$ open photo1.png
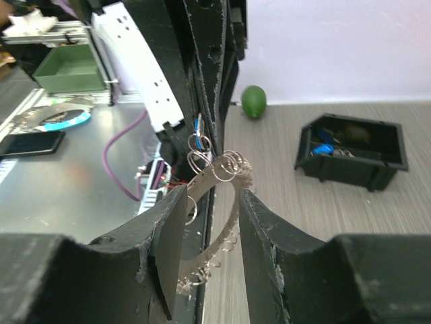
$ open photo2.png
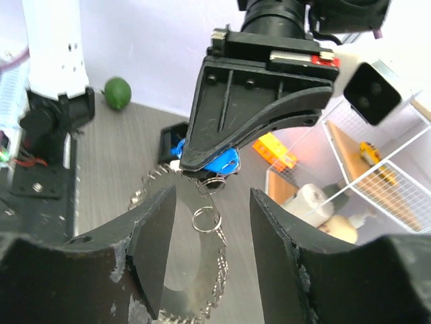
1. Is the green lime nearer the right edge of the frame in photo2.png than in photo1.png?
no
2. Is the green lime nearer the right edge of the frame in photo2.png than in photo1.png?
no
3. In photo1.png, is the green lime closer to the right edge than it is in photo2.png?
yes
